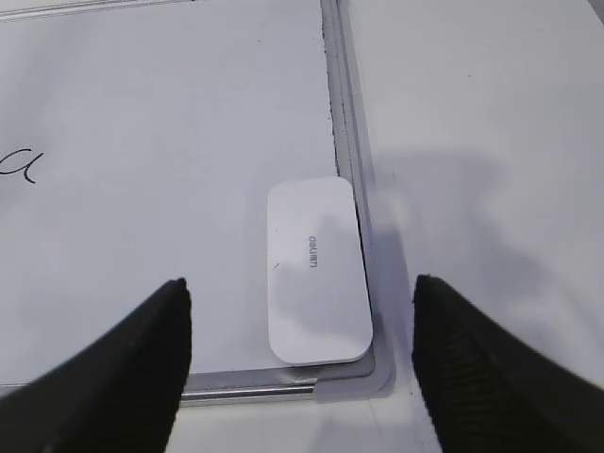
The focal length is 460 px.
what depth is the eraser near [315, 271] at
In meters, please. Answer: Close to 0.288m.
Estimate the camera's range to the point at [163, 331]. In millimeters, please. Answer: I'd say 100mm.
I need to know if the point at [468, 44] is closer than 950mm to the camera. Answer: yep
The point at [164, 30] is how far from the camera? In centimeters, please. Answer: The point at [164, 30] sits about 50.0cm away.
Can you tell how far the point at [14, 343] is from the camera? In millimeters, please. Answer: I'd estimate 315mm.
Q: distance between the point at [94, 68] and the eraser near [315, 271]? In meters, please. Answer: About 0.340m, straight-line.
